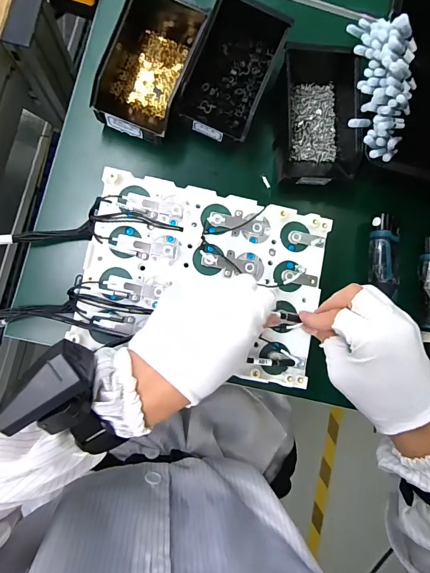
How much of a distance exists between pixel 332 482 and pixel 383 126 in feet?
4.03

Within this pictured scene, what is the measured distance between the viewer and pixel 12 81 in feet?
1.64

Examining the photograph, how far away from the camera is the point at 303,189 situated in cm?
52.5

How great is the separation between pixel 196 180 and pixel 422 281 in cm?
35.0

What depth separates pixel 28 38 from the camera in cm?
45.6

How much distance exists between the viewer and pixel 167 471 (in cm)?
42.7

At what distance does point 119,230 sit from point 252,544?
1.104 ft

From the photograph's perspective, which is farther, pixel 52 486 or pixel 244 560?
pixel 244 560

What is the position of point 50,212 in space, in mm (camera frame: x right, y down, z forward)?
(-228, -103, 486)

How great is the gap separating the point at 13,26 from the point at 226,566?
653mm

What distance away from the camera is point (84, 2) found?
48.4 centimetres

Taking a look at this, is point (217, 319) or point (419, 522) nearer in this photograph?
point (217, 319)

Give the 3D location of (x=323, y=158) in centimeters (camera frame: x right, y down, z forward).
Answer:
(16.0, -18.8, 52.1)

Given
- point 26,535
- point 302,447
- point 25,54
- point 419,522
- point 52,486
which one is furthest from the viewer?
point 302,447

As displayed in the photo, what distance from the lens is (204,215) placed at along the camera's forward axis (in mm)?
359

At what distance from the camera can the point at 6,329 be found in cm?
45.9

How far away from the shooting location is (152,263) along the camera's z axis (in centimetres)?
35.0

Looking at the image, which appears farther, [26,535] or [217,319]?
[26,535]

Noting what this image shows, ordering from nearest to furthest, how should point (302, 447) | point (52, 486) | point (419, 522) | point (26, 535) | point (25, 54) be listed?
1. point (52, 486)
2. point (419, 522)
3. point (26, 535)
4. point (25, 54)
5. point (302, 447)

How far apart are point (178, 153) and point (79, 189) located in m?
0.15

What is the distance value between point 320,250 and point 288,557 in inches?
11.98

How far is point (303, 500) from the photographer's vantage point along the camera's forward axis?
3.935ft

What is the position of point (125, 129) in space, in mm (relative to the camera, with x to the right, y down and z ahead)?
(-117, -207, 461)
